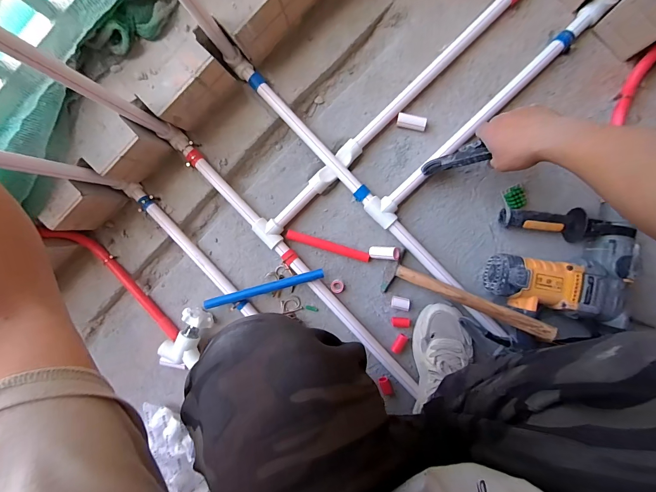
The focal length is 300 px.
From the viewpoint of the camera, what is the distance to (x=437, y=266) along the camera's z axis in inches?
23.97

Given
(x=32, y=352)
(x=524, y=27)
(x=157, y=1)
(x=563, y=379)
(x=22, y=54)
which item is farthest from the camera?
(x=524, y=27)

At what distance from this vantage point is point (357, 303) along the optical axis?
65.4 cm

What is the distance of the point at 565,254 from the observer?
1.991 feet

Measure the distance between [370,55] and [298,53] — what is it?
0.152 m

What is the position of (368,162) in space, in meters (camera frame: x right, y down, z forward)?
(0.084, -0.175, 0.637)

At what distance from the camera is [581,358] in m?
0.259

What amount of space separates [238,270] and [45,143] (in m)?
0.396

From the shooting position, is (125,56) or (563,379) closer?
(563,379)

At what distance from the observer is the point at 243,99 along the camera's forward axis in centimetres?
65.2

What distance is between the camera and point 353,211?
25.43 inches

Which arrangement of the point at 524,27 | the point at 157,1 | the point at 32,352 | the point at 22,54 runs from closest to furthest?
the point at 32,352 < the point at 22,54 < the point at 157,1 < the point at 524,27

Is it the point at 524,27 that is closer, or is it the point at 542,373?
the point at 542,373

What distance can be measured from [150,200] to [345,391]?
63.1 cm

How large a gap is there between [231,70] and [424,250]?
1.765ft

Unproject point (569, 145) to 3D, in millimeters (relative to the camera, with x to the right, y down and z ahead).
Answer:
(278, -116, 351)

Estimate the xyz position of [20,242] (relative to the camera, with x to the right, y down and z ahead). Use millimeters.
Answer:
(-242, -3, 240)

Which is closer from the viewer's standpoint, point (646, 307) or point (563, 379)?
point (563, 379)

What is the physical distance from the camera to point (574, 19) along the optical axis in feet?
1.841

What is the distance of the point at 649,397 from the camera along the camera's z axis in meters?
0.207

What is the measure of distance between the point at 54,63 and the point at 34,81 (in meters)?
0.108

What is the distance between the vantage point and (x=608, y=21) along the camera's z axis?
54.0 centimetres

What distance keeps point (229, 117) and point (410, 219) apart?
17.62 inches
